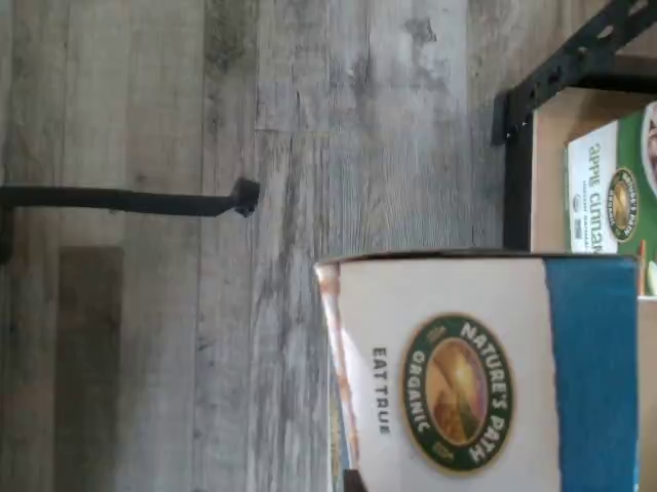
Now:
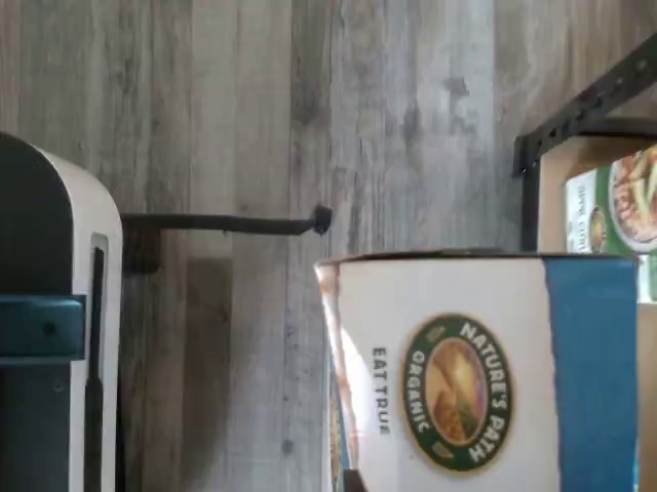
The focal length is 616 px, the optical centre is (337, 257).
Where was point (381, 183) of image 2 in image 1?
[324, 150]
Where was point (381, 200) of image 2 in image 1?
[324, 171]
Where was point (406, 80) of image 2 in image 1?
[356, 18]
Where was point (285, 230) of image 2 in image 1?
[198, 209]
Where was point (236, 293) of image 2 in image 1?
[129, 294]
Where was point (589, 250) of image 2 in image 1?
[607, 231]
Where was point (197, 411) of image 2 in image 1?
[73, 455]
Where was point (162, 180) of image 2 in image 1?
[27, 141]
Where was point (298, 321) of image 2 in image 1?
[213, 330]
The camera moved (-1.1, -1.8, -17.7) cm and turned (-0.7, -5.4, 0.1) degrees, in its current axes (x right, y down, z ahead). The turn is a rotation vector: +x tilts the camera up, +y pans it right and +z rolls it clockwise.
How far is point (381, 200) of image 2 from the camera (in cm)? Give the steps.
Match in image 1: (324, 171)
Lens distortion: small
Without the rotation = (324, 171) rotated by (0.7, 5.4, -0.1) degrees = (382, 163)
Parallax in y = 163 - 200 = -37 px
Pixels from centre = 163 - 257 = -94 px
Depth = (focal length * move down - pixels from centre * move ahead) / parallax = (616 * (-1.8) - (-94) * (-17.7)) / (-37) = (-1108.8 - 1663.8) / (-37) = -2772.6 / (-37) = 74.9 cm
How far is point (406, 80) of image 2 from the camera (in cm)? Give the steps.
Match in image 1: (356, 18)
Lens distortion: small
Without the rotation = (356, 18) rotated by (0.7, 5.4, -0.1) degrees = (414, 7)
Parallax in y = 7 - 80 = -73 px
Pixels from centre = 7 - 257 = -250 px
Depth = (focal length * move down - pixels from centre * move ahead) / parallax = (616 * (-1.8) - (-250) * (-17.7)) / (-73) = (-1108.8 - 4425) / (-73) = -5533.8 / (-73) = 75.8 cm
